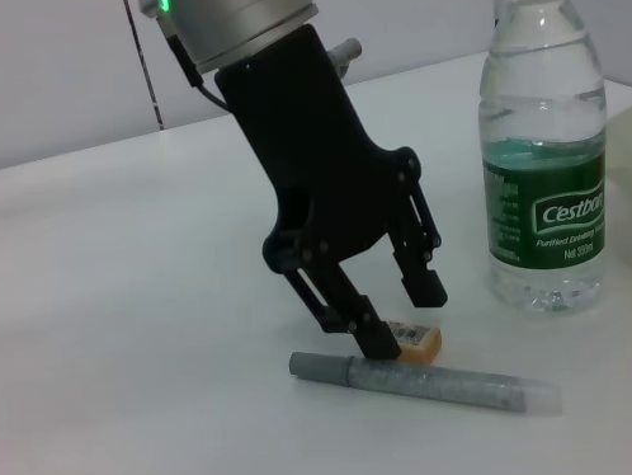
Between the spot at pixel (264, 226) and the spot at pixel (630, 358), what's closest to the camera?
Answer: spot at pixel (630, 358)
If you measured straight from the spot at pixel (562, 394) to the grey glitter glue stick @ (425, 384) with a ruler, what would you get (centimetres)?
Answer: 6.2
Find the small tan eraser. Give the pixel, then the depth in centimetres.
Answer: (416, 342), 37.7 cm
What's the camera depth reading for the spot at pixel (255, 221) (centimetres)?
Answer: 58.3
